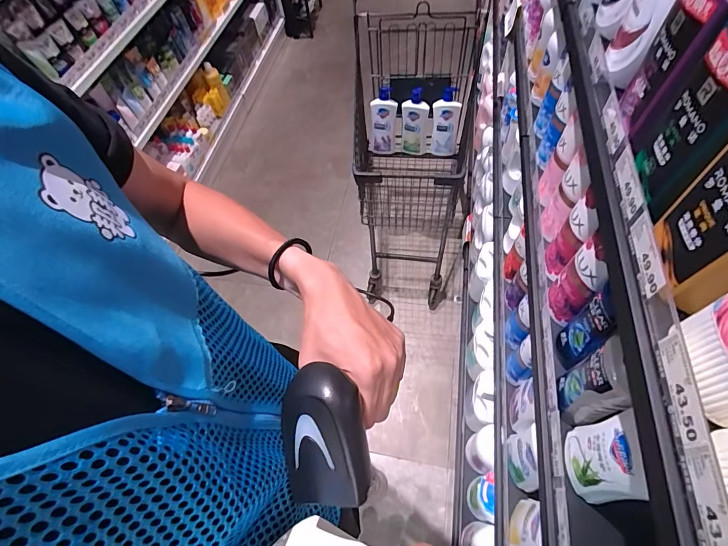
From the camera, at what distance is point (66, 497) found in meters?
0.165

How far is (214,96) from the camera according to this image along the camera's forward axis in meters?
2.212

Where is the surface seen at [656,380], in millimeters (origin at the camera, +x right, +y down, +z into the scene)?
(274, 100, 350)

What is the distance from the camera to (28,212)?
0.197 meters

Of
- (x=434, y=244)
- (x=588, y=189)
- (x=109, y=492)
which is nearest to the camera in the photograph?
(x=109, y=492)

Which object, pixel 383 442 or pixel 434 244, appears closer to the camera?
pixel 383 442

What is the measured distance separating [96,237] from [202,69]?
2393mm

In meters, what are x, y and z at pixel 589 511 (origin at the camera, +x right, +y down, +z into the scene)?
(0.329, 0.347, 0.544)

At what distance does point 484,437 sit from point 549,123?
83.4cm

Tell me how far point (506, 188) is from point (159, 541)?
1305 mm

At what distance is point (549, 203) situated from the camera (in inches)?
30.57

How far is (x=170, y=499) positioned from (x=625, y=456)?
1.565 ft

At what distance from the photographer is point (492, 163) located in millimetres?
1439

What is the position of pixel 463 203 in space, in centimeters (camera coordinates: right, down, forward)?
(50.3, -35.0, 189.0)

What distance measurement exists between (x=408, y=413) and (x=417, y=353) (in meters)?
0.241

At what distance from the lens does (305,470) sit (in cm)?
27.3

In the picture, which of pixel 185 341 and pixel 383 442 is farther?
pixel 383 442

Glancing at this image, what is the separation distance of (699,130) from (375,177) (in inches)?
30.29

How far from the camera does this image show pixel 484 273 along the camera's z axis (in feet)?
4.242

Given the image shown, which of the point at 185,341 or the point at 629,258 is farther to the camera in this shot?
the point at 629,258

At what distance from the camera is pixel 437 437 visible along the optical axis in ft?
4.422

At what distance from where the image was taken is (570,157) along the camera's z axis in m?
0.691

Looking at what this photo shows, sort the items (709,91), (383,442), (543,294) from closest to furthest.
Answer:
(709,91) < (543,294) < (383,442)
